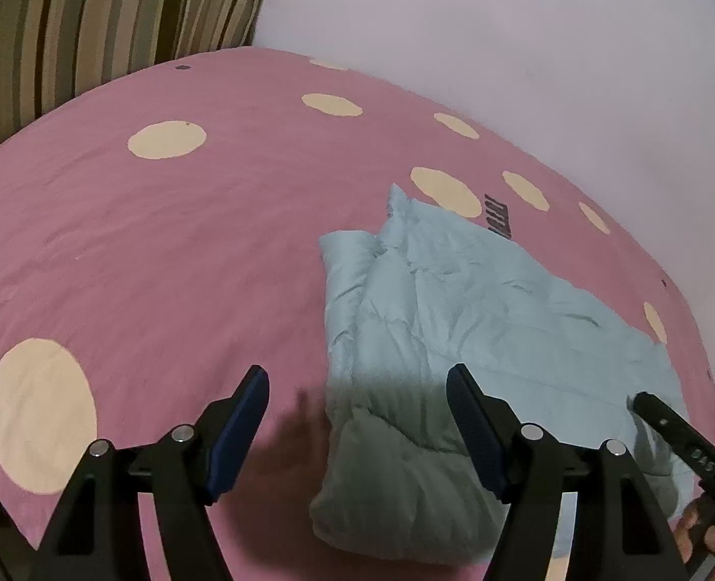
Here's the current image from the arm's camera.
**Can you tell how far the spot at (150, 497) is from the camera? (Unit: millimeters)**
105 mm

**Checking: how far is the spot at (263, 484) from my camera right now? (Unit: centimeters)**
13.4 cm

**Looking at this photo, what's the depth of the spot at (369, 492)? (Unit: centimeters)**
11.4 cm

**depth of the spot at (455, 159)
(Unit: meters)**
0.465 m

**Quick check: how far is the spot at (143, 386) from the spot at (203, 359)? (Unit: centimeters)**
4.1 cm

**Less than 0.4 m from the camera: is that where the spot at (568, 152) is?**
No

